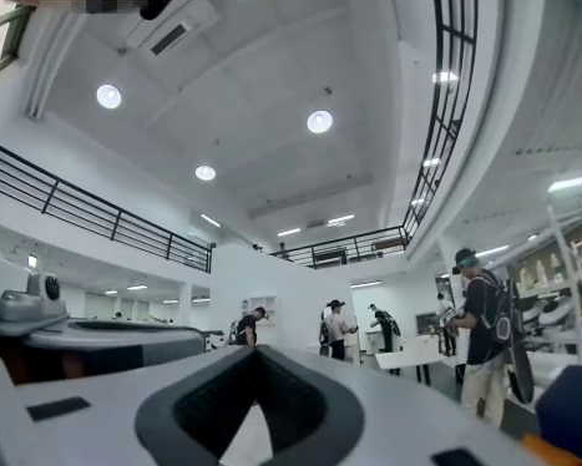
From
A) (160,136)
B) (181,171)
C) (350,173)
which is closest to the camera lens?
(160,136)

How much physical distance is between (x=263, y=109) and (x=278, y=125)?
1.763 feet

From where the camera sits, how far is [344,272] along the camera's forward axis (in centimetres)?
503.8

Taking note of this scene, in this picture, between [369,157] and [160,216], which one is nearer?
[160,216]

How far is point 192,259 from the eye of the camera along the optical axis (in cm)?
476.5

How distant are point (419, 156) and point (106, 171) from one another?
7541mm

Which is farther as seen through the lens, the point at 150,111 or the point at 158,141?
the point at 158,141

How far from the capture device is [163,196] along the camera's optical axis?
4.571 meters

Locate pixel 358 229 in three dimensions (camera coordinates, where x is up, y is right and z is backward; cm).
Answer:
(13.1, 242.7, -675.2)

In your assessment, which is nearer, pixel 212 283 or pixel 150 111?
pixel 150 111

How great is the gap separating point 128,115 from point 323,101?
453.3 centimetres

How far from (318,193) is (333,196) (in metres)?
0.521

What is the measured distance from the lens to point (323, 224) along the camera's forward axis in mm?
7164

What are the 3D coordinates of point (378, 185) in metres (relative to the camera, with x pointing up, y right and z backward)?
(1.586, 2.874, -6.023)

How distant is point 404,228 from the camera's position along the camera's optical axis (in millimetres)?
5005

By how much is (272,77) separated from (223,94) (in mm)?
1080

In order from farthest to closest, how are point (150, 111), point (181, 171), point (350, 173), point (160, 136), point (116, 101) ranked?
point (350, 173) > point (181, 171) > point (160, 136) > point (150, 111) > point (116, 101)

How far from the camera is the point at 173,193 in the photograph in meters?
4.888

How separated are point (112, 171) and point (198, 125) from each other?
2.421m

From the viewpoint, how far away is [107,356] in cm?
4.9

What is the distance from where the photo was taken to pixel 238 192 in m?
6.044

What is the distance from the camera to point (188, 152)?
14.516 ft

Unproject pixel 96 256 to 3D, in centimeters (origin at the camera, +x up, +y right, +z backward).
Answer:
(-33.5, -341.5, -226.2)
